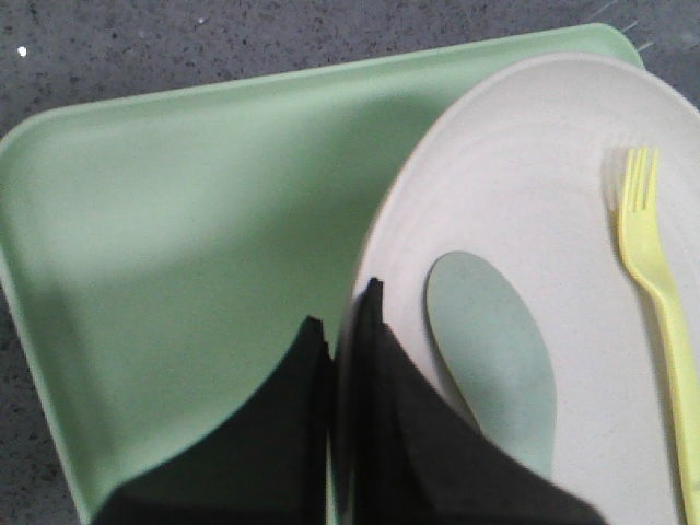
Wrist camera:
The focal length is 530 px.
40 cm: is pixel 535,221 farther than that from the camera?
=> no
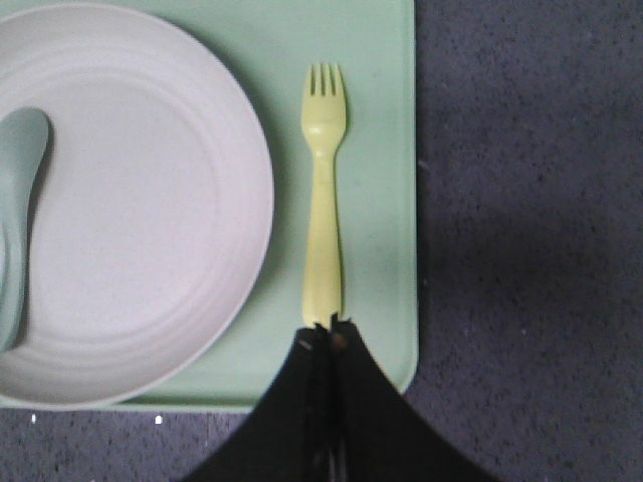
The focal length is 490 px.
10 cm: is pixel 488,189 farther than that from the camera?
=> yes
